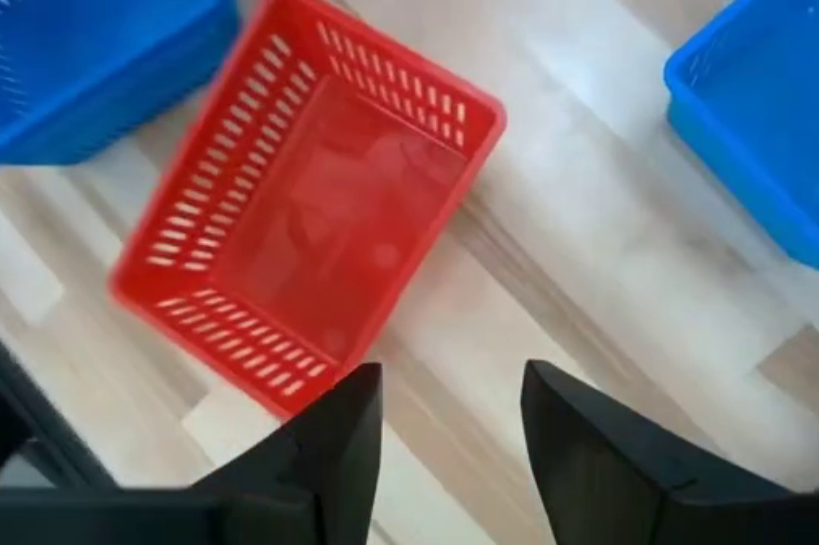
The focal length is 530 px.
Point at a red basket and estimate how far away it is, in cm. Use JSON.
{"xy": [343, 138], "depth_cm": 26.9}
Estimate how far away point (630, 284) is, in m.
0.250
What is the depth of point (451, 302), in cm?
26.5
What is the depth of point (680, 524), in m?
0.053
